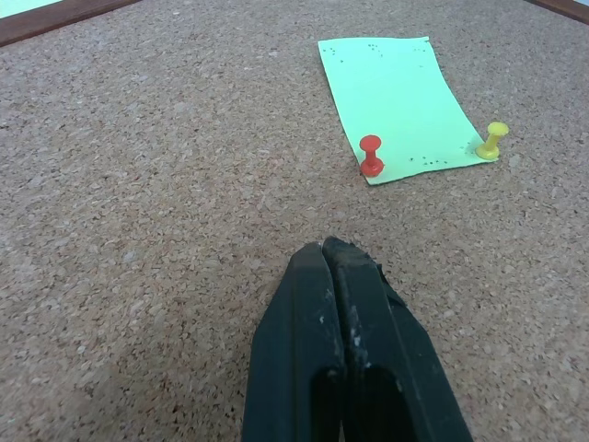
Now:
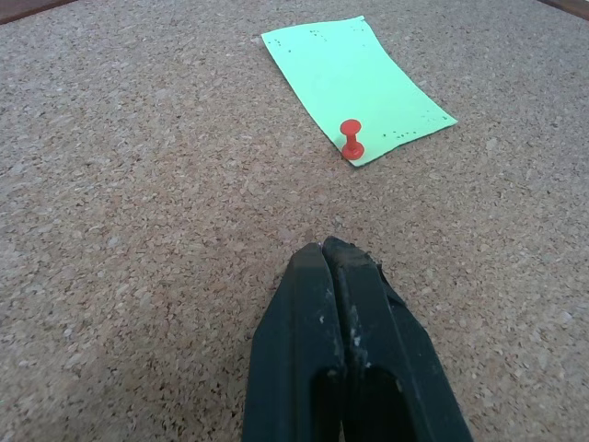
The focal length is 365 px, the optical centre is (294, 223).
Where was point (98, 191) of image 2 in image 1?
[115, 204]
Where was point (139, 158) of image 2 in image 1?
[156, 172]
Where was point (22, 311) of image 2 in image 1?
[36, 326]
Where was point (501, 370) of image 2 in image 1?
[529, 401]
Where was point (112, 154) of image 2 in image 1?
[130, 167]
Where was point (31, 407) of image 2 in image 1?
[43, 427]
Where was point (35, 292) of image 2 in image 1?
[50, 307]
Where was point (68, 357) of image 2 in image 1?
[81, 376]
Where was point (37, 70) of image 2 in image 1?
[58, 83]
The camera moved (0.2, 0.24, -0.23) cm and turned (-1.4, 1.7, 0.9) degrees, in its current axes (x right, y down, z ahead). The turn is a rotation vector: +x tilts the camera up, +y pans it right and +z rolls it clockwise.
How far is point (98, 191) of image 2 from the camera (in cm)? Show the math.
Same point in image 1: (115, 204)
Lens distortion: small
Without the rotation = (115, 204) rotated by (1.4, -1.7, -0.9) degrees = (101, 198)
Parallax in y = 198 - 191 = 7 px, too small to triangulate
Estimated depth ≈ 11.1 cm
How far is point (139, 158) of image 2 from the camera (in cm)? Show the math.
Same point in image 1: (156, 172)
Lens distortion: small
Without the rotation = (156, 172) rotated by (1.4, -1.7, -0.9) degrees = (142, 165)
Parallax in y = 165 - 158 = 7 px, too small to triangulate
Estimated depth ≈ 12.0 cm
